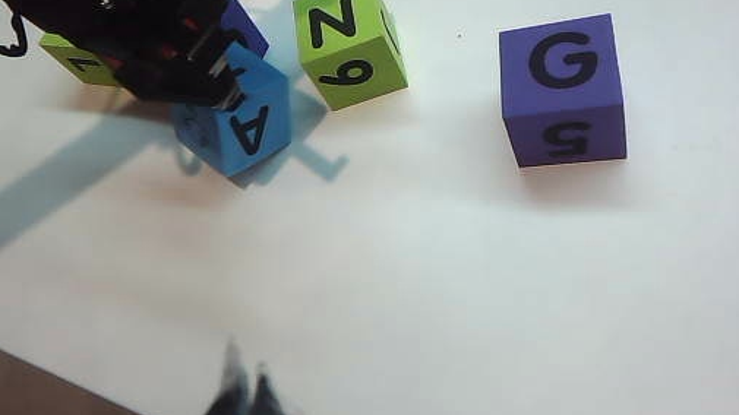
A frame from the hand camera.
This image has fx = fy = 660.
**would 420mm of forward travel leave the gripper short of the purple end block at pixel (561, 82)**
No

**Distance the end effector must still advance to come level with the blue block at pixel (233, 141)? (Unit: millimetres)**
About 247mm

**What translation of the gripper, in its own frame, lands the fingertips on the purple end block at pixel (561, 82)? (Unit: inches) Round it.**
5in right, then 2in down, then 8in forward

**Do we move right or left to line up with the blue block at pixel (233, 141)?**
Left

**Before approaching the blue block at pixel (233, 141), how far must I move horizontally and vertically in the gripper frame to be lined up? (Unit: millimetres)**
39mm left, then 117mm down

